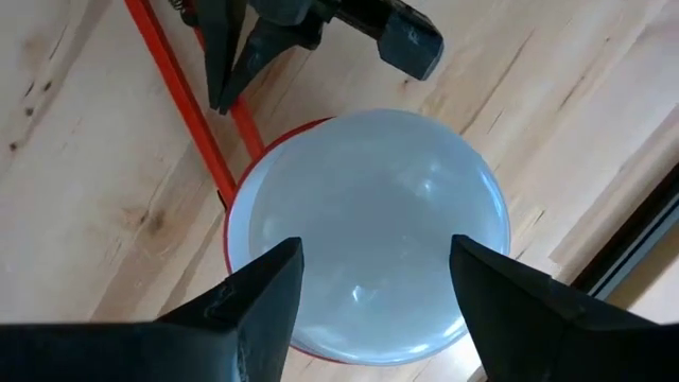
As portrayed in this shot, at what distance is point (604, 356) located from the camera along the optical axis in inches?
1.98

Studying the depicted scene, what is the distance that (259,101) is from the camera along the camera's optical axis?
243 millimetres

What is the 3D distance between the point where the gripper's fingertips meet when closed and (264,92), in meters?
0.173

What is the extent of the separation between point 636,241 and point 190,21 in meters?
0.450

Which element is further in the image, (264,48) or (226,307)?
(264,48)

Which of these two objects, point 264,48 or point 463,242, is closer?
point 463,242

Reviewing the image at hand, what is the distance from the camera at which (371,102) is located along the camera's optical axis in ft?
0.849

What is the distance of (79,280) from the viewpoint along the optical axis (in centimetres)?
26.3

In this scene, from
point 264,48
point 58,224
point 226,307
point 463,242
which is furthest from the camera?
point 58,224

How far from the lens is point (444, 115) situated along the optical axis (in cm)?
27.4

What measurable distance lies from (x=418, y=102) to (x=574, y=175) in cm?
17.7

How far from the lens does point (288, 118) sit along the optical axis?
25.1 cm

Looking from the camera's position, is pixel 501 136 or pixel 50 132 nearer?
pixel 50 132

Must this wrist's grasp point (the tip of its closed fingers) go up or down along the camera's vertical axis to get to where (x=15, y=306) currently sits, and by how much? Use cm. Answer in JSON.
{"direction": "down", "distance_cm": 6.8}

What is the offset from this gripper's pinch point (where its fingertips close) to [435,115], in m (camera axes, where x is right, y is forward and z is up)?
(0.060, 0.164, 0.080)

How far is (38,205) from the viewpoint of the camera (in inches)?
9.37

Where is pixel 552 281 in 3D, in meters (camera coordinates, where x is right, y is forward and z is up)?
(0.045, 0.074, -0.019)

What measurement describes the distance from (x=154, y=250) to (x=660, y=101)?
1.498 feet

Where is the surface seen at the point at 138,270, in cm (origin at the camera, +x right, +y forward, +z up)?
(-16.4, 26.9, -6.1)

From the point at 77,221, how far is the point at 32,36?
0.122 metres

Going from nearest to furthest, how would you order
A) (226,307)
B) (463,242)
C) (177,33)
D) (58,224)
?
(226,307) → (463,242) → (177,33) → (58,224)

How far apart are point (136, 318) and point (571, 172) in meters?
0.407

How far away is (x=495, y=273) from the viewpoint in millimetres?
79

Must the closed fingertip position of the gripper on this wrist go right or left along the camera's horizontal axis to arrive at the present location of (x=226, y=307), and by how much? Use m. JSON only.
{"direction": "left", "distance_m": 0.033}

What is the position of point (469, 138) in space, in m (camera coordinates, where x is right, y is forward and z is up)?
(0.102, 0.286, 0.045)

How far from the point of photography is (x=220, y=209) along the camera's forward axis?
0.870 ft

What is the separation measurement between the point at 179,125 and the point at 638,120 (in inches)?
15.45
